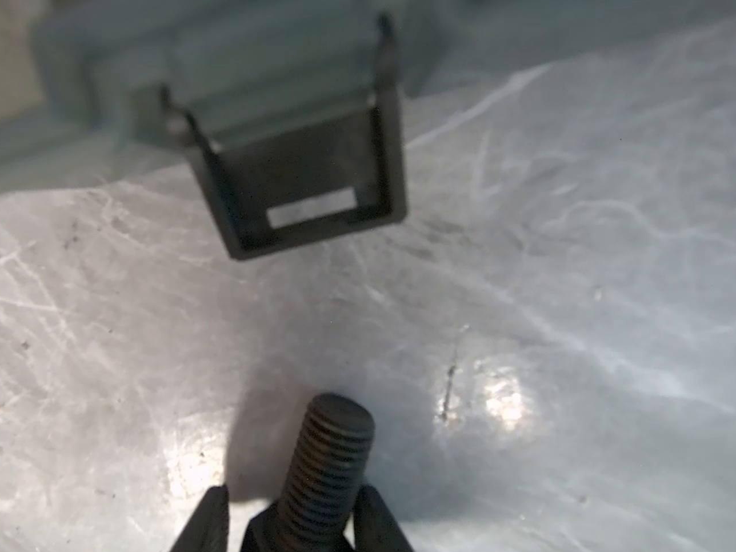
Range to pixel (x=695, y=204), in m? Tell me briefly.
Pixel (x=695, y=204) is at a depth of 0.090 metres.
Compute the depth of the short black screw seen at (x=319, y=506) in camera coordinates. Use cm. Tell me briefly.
The short black screw seen at (x=319, y=506) lies at roughly 7.8 centimetres from the camera.
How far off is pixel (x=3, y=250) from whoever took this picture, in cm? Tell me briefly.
Relative to the camera, pixel (x=3, y=250) sits at a depth of 7.7 centimetres.
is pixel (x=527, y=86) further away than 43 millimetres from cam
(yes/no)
Yes.
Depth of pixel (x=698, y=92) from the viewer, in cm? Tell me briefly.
Measured from the camera, pixel (x=698, y=92) is 8.6 centimetres away.
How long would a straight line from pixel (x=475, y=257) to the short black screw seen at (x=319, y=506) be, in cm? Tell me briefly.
The Euclidean distance from pixel (x=475, y=257) to the short black screw seen at (x=319, y=506) measures 5.9 centimetres.
